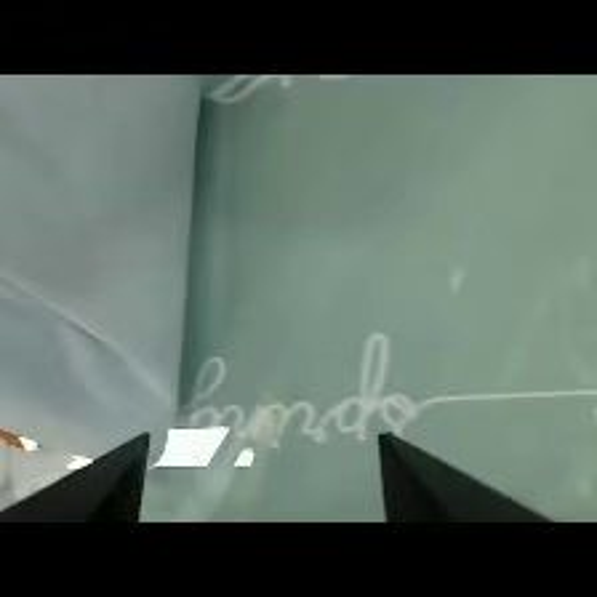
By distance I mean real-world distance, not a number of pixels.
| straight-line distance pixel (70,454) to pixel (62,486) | 150mm. |
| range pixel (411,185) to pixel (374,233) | 20mm. |
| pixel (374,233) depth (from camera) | 212mm. |
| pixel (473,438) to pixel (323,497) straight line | 70mm. |
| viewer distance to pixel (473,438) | 231mm. |
